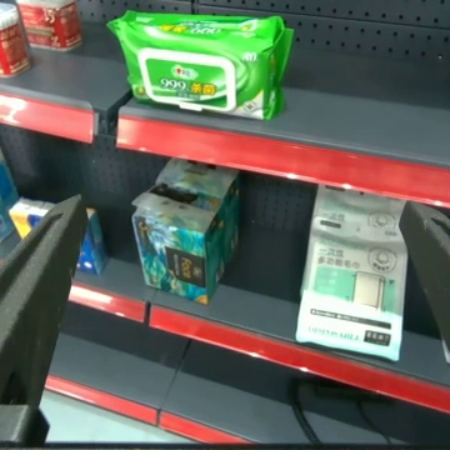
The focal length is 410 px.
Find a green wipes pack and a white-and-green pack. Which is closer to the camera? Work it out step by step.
Green wipes pack: pixel (206, 60), depth: about 44.0 cm
White-and-green pack: pixel (356, 264), depth: about 72.8 cm
Compare the depths: 44.0 < 72.8
Closer to the camera: green wipes pack
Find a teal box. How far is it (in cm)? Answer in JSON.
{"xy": [186, 210], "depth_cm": 66.5}
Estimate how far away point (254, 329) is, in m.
0.727
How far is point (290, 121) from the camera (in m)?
0.492
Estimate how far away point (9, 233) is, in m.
0.871
